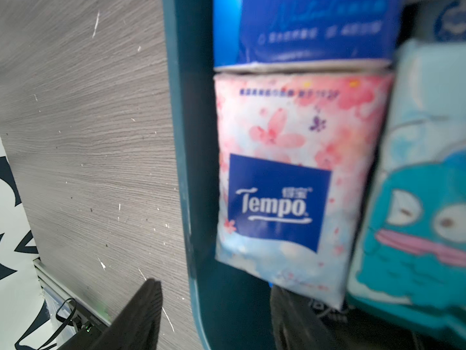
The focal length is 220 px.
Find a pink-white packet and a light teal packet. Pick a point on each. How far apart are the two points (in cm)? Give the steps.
Pink-white packet: at (284, 177), depth: about 7.0 cm
Light teal packet: at (458, 187), depth: about 4.9 cm
Offset across the image: about 3.4 cm
Depth offset = 7.0 - 4.9 = 2.1 cm
Distance = sqrt(offset across the image^2 + depth offset^2) = sqrt(3.4^2 + 2.1^2) = 4.0 cm
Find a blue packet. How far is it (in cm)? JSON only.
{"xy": [307, 15], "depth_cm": 5.6}
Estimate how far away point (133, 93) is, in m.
0.19
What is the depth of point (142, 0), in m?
0.16
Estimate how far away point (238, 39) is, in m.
0.07
